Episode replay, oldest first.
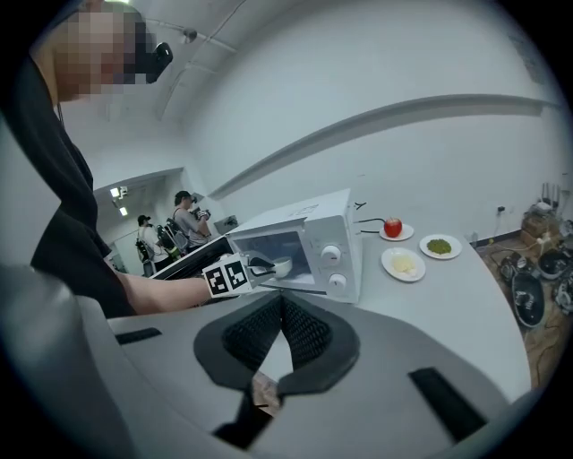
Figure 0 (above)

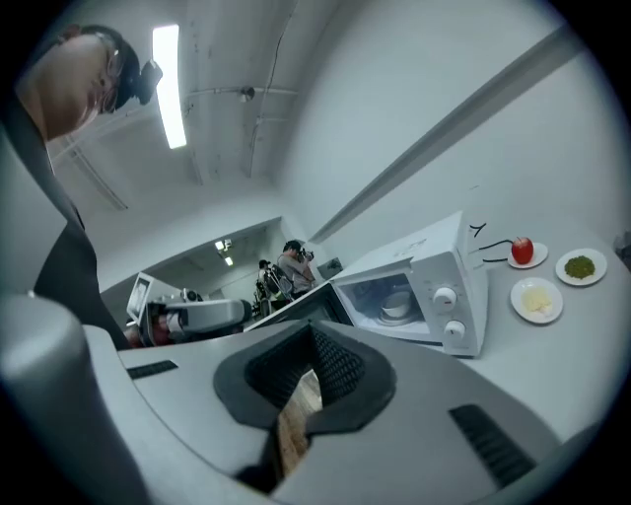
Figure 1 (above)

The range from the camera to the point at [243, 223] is 245.9cm.
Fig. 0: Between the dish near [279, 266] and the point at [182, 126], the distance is 321.7cm.
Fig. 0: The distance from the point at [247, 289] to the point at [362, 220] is 75.8cm.
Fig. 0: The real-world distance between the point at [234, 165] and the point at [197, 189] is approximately 100.7cm.
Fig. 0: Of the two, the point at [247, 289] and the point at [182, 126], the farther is the point at [182, 126].
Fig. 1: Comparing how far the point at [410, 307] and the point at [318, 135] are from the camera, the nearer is the point at [410, 307].
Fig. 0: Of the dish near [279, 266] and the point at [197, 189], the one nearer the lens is the dish near [279, 266].
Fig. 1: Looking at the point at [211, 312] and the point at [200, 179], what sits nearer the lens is the point at [211, 312].
